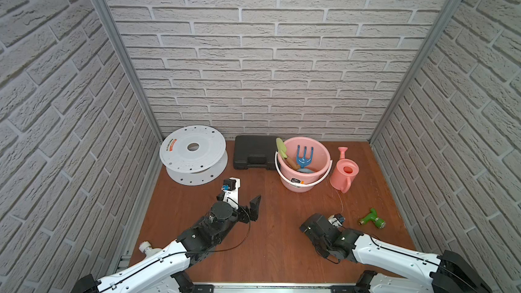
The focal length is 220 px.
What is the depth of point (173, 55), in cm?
90.4
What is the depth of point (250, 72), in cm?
96.6
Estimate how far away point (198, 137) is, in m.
1.107
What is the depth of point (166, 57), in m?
0.916
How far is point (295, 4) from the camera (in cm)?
76.6
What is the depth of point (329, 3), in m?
0.767
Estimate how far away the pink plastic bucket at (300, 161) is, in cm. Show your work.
Opposite edges: (281, 181), (320, 141)
Real span ≈ 24.7 cm
Span in pixels = √((320 - 281)² + (181 - 141)²) = 56 px
Distance from the camera = focal length × real span / span in pixels = 220 × 24.7 / 56 = 97.0 cm
